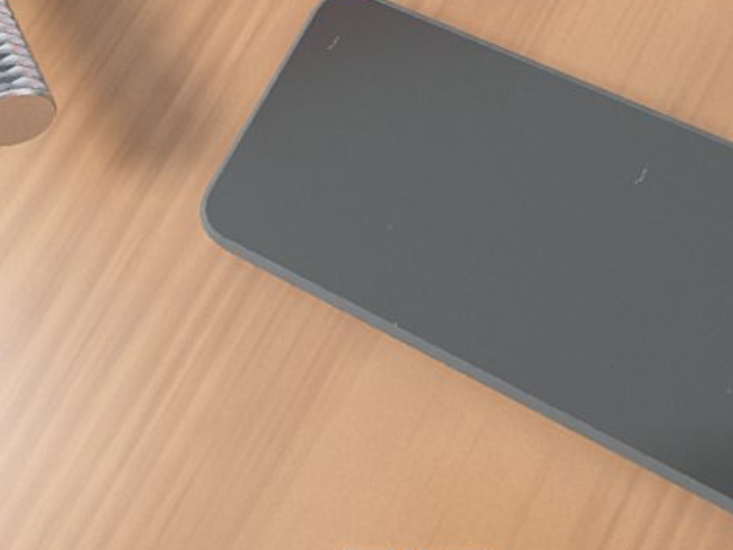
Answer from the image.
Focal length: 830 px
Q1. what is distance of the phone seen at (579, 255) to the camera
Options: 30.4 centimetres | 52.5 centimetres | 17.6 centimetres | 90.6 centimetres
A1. 17.6 centimetres

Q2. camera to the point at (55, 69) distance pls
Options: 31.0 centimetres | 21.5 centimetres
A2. 21.5 centimetres

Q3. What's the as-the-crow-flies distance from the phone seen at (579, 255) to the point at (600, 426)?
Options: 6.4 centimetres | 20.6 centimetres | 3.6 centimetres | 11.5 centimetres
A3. 3.6 centimetres

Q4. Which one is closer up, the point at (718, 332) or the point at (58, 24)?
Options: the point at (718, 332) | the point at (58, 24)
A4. the point at (718, 332)

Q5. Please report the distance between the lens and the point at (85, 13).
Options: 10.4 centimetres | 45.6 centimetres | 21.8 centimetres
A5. 21.8 centimetres

